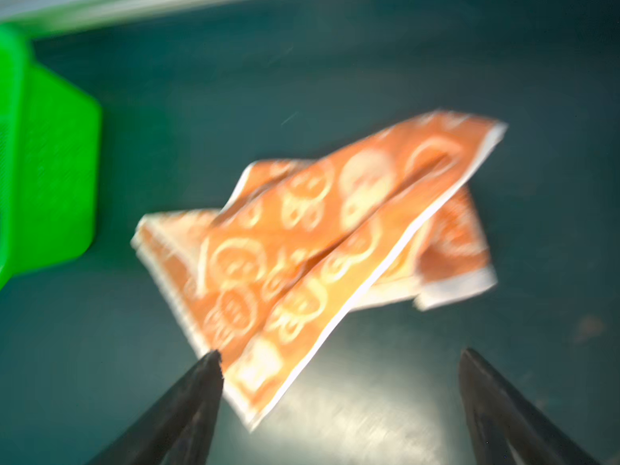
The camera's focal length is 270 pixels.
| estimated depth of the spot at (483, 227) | 20.7 cm |
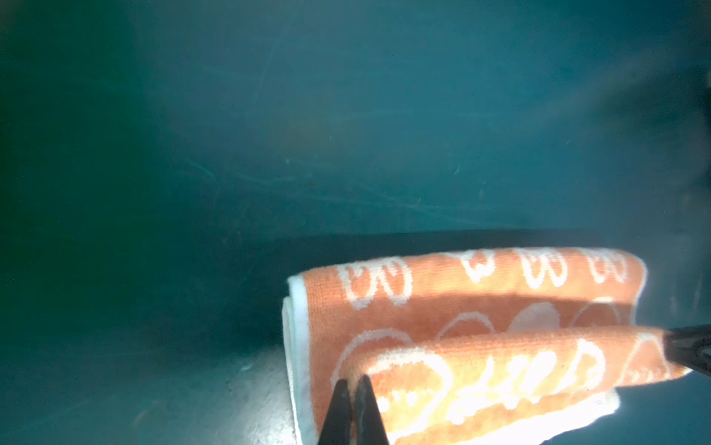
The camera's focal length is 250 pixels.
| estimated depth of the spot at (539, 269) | 13.7 cm |
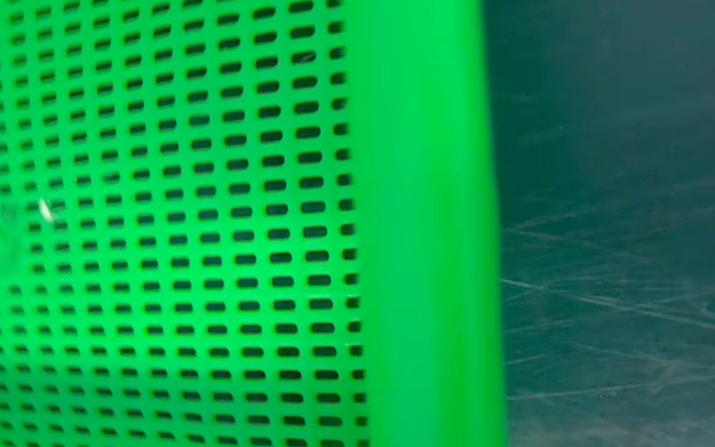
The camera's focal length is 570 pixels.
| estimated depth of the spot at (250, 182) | 17.6 cm |
